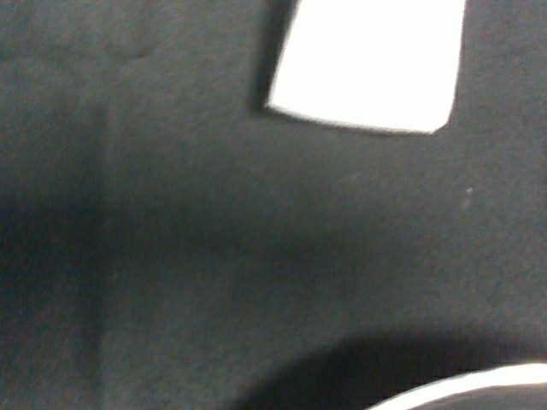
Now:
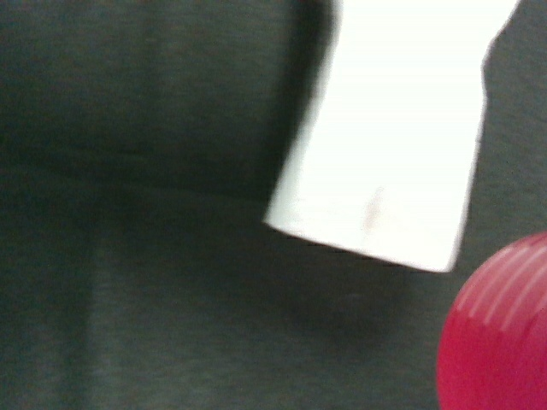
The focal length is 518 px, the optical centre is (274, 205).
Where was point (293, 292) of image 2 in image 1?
[300, 179]
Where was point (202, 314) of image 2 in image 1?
[215, 209]
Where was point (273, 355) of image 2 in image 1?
[288, 241]
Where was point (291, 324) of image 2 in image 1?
[302, 209]
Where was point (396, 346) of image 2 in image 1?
[405, 219]
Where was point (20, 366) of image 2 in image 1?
[43, 277]
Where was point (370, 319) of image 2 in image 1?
[377, 196]
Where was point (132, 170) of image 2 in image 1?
[133, 77]
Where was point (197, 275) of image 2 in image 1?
[206, 172]
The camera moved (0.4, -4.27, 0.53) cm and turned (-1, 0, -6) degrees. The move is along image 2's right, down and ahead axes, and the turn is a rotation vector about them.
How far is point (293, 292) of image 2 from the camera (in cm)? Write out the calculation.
In image 1: (300, 179)
Lens distortion: small
Without the rotation = (300, 179) rotated by (1, 0, 6) degrees = (303, 173)
Parallax in y = 173 − 292 = -119 px
Pixels from centre = 173 − 205 = -32 px
Depth = (focal length × move down − pixels from centre × move ahead) / parallax = (518 × (-4.27) − (-32) × 0.53) / (-119) = (-2211.86 − (-16.96)) / (-119) = -2194.9 / (-119) = 18.4 cm
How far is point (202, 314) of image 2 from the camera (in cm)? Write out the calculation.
In image 1: (215, 209)
Lens distortion: small
Without the rotation = (215, 209) rotated by (1, 0, 6) degrees = (215, 194)
Parallax in y = 194 − 314 = -120 px
Pixels from centre = 194 − 205 = -11 px
Depth = (focal length × move down − pixels from centre × move ahead) / parallax = (518 × (-4.27) − (-11) × 0.53) / (-120) = (-2211.86 − (-5.83)) / (-120) = -2206.03 / (-120) = 18.4 cm
